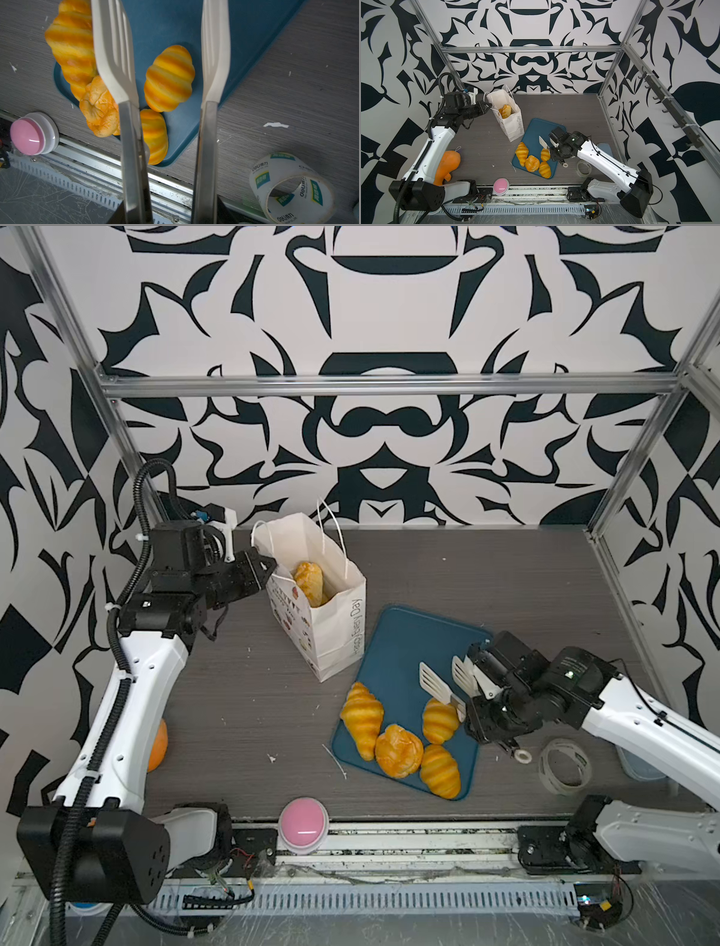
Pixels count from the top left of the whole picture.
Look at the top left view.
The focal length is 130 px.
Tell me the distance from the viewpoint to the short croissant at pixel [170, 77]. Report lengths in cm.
Close to 15.7 cm.

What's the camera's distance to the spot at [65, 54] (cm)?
That's 16.8 cm.

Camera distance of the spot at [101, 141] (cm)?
Depth: 25.2 cm.

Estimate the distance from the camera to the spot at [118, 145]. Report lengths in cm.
About 24.9 cm from the camera.

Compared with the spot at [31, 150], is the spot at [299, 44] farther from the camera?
Nope.

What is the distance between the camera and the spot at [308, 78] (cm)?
Close to 18.7 cm.

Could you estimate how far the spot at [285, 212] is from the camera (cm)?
Roughly 20.5 cm.

